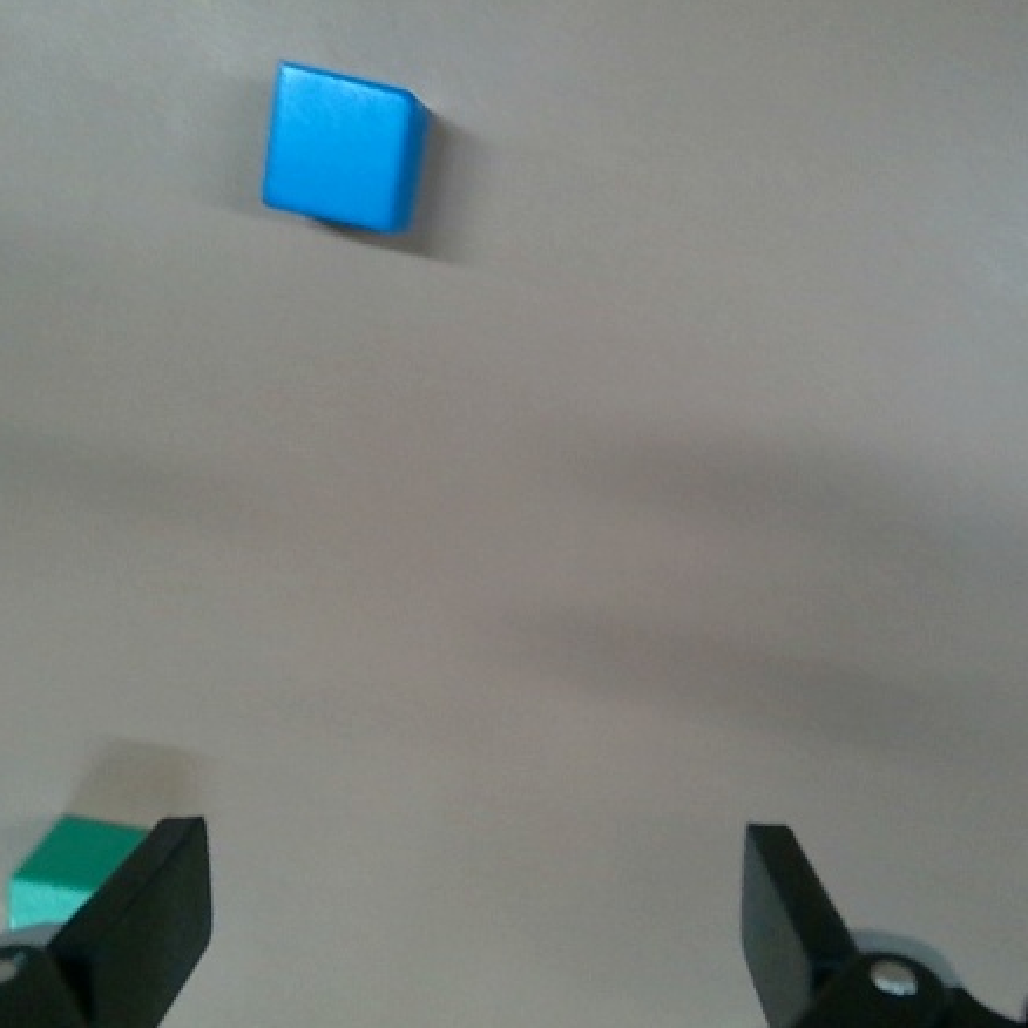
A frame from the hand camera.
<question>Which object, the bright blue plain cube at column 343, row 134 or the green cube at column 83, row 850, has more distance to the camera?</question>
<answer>green cube</answer>
